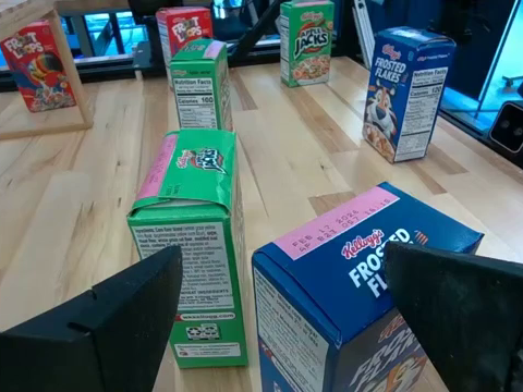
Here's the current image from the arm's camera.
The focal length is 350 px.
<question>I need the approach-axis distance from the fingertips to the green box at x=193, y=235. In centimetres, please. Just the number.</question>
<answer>3.8</answer>
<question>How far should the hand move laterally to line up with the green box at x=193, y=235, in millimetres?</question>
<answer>left: 34</answer>
